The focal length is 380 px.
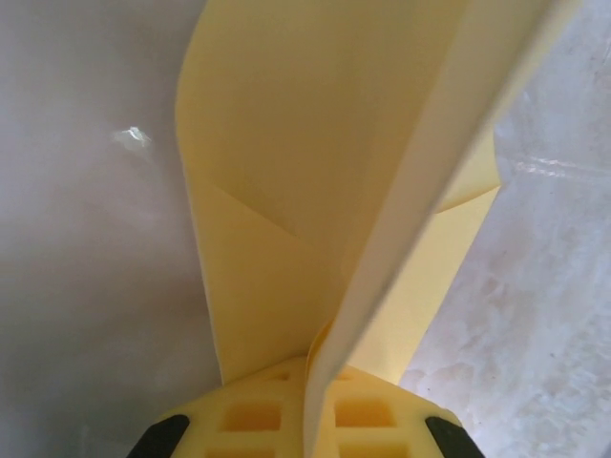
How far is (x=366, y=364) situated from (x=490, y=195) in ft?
0.203

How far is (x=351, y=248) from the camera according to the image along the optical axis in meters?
0.090

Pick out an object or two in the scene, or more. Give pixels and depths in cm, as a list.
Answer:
- paper (277, 143): 7.0 cm

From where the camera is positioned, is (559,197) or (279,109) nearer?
(279,109)

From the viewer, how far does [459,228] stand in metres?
0.108

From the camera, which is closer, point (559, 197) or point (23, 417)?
point (23, 417)

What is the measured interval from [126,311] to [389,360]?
7.9cm

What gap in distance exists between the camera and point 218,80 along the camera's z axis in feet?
0.197

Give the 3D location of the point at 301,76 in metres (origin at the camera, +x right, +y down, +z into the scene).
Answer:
(-0.001, -0.028, 0.067)

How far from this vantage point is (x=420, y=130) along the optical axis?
3.65 inches

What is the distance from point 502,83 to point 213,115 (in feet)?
0.261

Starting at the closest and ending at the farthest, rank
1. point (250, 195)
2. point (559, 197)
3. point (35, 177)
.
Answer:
1. point (35, 177)
2. point (250, 195)
3. point (559, 197)

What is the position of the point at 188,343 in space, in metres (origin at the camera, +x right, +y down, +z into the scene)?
(-0.023, 0.022, 0.073)

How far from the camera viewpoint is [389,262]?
3.95 inches

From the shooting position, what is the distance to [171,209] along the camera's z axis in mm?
61

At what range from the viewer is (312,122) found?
0.072 metres

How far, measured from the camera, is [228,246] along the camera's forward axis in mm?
71

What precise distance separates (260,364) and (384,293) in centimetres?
3.9
